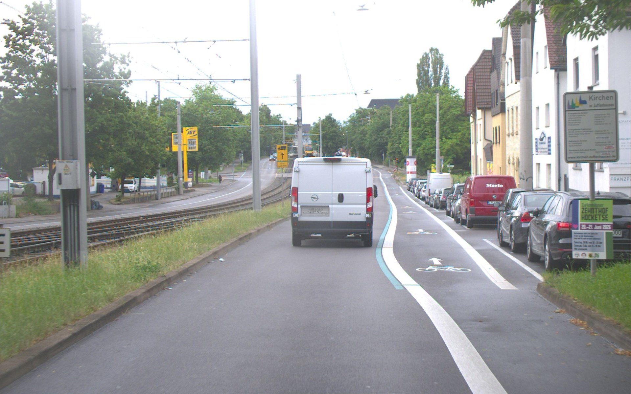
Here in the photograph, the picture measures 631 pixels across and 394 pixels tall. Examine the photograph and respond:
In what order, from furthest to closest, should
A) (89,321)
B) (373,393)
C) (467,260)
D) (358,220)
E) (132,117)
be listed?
(132,117) → (358,220) → (467,260) → (89,321) → (373,393)

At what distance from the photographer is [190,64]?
4587cm

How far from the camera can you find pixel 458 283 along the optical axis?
18.0m

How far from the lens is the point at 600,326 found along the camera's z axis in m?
12.0

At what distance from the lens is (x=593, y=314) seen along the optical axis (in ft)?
41.2

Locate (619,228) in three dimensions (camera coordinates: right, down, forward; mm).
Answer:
(5154, 594, 18944)

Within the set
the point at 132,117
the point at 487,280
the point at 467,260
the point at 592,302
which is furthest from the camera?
the point at 132,117

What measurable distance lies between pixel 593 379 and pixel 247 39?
3766cm

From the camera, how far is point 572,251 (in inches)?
743

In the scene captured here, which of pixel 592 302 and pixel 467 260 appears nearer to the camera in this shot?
pixel 592 302

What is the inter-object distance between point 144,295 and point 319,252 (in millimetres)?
12346

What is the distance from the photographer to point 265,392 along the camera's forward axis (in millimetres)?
8306

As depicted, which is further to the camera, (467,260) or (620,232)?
(467,260)

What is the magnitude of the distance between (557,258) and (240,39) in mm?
27549

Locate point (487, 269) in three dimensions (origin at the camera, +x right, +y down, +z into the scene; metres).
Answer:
(3.25, 1.41, 21.07)

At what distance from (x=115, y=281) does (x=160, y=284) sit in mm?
1263

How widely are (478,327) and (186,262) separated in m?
8.74

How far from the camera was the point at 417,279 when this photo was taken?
18.8 m

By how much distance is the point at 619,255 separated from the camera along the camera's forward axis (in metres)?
19.0

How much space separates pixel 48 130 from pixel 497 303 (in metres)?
66.7

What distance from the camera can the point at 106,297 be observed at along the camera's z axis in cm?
1323

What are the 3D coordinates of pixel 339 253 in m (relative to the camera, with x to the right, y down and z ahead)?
(0.60, 1.37, 25.41)

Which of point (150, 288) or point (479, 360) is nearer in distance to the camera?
point (479, 360)
